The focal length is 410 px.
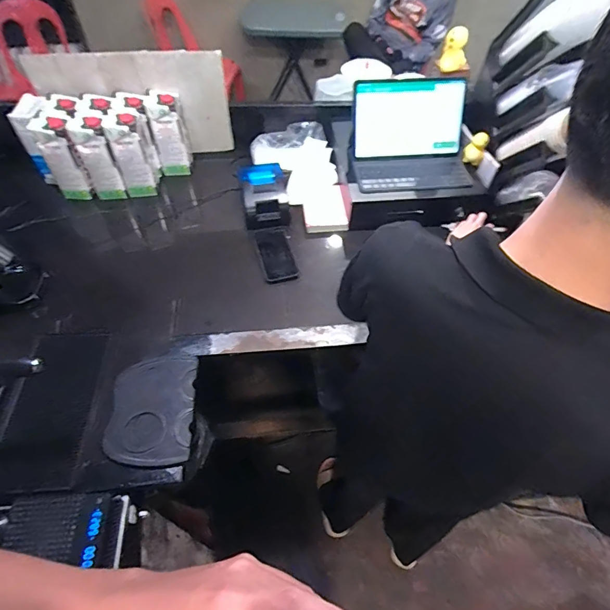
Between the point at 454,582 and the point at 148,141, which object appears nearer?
the point at 148,141

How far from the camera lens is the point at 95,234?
3.466ft

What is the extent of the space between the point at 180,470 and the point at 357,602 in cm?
103.2

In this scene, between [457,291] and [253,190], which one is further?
[253,190]

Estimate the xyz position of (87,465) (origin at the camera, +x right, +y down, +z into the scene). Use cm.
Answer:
(-36.4, 26.8, 68.2)

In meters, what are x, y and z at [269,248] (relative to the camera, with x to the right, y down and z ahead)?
(-0.086, -0.138, 0.998)

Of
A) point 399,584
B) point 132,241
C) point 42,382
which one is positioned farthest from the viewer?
point 399,584

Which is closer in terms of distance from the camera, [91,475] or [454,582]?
[91,475]

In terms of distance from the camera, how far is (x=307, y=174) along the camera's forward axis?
110.7cm

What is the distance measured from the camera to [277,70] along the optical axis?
246.3 cm

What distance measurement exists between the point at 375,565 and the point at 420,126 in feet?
4.49

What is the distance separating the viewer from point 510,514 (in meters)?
1.41

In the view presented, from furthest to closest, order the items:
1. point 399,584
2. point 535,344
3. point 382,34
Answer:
point 382,34, point 399,584, point 535,344

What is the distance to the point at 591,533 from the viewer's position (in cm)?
145.4

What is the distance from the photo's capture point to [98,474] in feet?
2.20

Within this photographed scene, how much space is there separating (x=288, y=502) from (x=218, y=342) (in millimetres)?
991

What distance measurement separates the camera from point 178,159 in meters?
1.10

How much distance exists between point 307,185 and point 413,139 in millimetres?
290

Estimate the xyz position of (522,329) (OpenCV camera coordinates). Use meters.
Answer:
(0.221, 0.025, 0.414)

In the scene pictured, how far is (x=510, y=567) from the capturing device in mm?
1436

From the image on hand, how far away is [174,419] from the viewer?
28.52 inches

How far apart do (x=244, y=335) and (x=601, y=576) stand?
4.950 ft

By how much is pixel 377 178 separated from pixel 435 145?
0.17 metres
